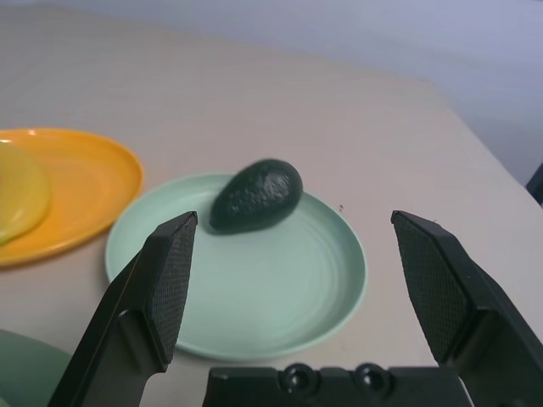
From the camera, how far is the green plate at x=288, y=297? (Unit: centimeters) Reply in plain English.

The camera is separated from the green plate at x=288, y=297 by 24.0 centimeters.

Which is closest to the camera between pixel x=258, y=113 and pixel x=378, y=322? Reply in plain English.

Of pixel x=258, y=113 and pixel x=378, y=322, nearest the camera position is pixel x=378, y=322.

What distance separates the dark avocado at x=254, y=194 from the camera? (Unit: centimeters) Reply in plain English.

The z-distance from the camera to the dark avocado at x=254, y=194 is 25.8 centimeters.

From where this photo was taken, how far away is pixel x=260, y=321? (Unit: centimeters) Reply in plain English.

The camera depth at pixel x=260, y=321 is 21.9 centimeters.

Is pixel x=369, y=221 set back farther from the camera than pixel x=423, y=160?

No

